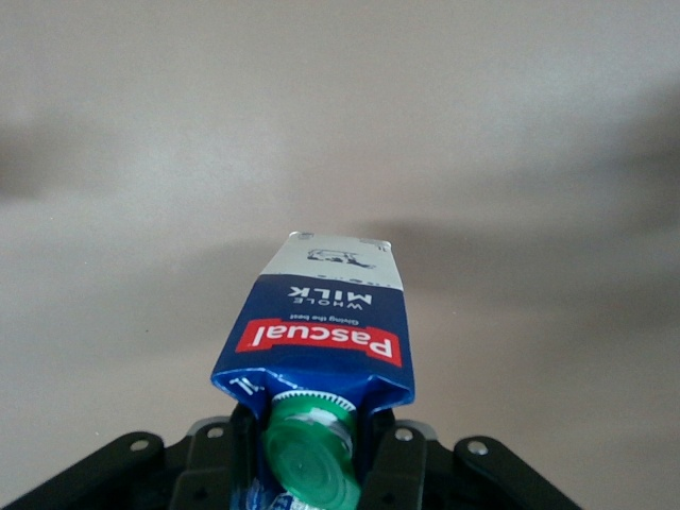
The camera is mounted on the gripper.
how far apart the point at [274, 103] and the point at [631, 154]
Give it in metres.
Approximately 0.370 m.
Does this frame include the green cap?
Yes.
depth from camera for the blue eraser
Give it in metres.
Not in the image.
